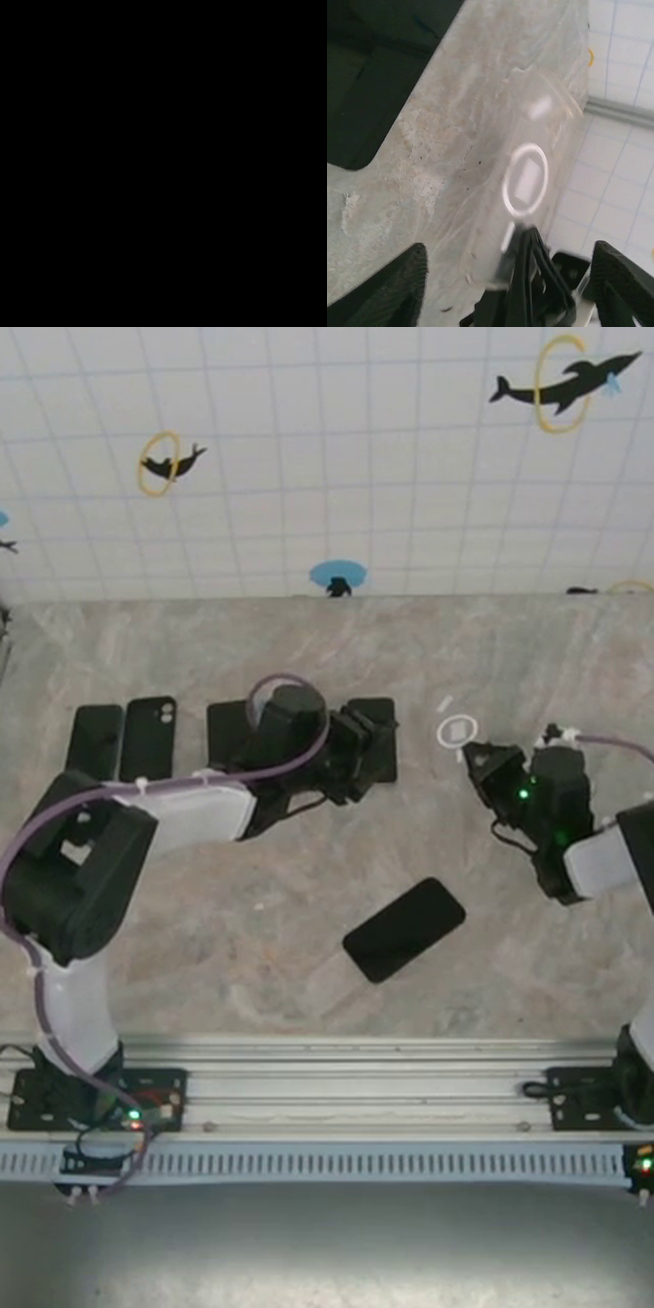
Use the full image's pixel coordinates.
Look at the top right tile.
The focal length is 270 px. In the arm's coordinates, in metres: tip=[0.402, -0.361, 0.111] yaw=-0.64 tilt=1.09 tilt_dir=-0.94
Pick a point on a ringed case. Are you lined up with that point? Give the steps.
Ringed case: at (526, 178)
Where the gripper would land if it went straight down: (338, 171)
Error right in the picture ≈ 0.083 m
Error up in the picture ≈ -0.051 m
Picture right, in the arm's axes = (cos(yaw), sin(yaw)) = (cos(-0.64), sin(-0.64)) = (0.802, -0.597)
Picture up, in the arm's axes = (-sin(yaw), cos(yaw)) = (0.597, 0.802)
Move = error right * picture right + error up * picture up = 0.083 * (0.802, -0.597) + (-0.051) * (0.597, 0.802) = (0.036, -0.090) m
Goal = tip + move = (0.402, -0.361) + (0.036, -0.090) = (0.438, -0.451) m
Length of the move = sqrt(0.036^2 + (-0.090)^2) = 0.097 m
Lined up (within 0.02 m)? 0.097 >= 0.02, so no
